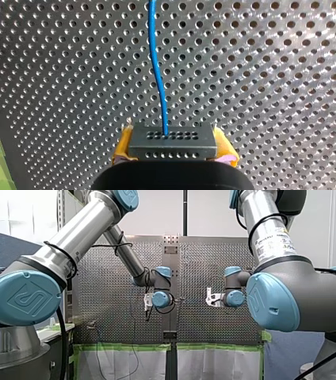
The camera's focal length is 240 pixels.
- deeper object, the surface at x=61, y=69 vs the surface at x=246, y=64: The surface at x=61, y=69
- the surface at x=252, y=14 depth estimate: 266 millimeters
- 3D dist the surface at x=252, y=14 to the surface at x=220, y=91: 99 millimeters
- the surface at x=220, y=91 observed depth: 314 millimeters
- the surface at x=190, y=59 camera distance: 301 millimeters
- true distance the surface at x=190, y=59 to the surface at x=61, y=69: 183 millimeters
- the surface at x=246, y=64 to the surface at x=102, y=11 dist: 187 millimeters
